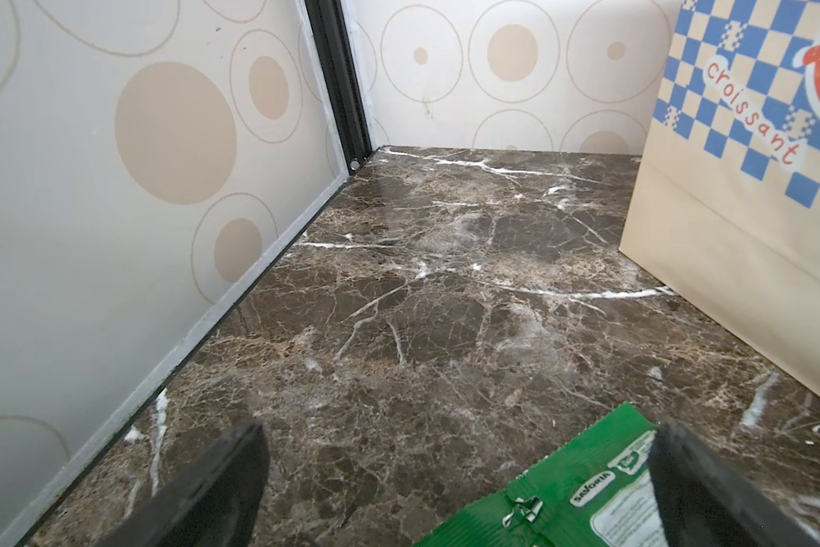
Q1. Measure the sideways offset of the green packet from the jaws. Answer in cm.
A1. My estimate is 4.5 cm right.

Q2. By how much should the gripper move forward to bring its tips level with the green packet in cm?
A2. I'd say 2.5 cm.

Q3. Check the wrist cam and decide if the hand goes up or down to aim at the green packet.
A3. Shift down.

